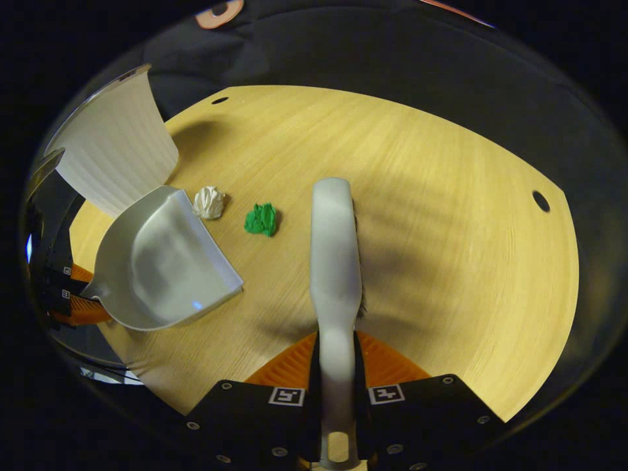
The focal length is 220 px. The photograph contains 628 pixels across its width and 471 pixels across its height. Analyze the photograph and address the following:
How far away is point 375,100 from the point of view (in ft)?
0.985

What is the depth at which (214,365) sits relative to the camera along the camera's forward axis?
5.35 inches

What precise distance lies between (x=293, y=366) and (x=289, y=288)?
8.2cm

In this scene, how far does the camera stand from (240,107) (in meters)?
0.324

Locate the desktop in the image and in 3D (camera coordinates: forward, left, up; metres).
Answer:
(465, 261), at (0.160, -0.143, -0.028)

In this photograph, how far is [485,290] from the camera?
14.5 cm

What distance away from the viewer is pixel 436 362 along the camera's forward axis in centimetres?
12.3

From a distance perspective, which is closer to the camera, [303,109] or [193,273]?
[193,273]

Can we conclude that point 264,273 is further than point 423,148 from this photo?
No

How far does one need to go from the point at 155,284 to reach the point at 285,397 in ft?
0.664

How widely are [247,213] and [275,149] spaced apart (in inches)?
4.41

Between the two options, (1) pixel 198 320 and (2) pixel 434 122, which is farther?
(2) pixel 434 122

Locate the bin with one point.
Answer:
(112, 150)

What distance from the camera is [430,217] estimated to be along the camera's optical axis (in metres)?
0.184

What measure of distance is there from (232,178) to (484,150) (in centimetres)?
37.9

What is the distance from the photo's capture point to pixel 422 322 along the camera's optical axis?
142 millimetres

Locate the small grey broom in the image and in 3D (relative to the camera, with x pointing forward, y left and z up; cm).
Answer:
[334, 248], at (13.6, -1.3, -1.0)

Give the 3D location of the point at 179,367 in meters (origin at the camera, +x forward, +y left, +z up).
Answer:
(0.132, 0.136, -0.144)

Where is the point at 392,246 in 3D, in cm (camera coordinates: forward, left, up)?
(17.4, -6.8, -1.1)

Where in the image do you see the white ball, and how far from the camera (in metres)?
[209,201], 0.192 metres

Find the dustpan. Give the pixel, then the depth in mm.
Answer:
[161, 261], 188 mm

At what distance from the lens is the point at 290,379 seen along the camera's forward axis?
7.7 cm
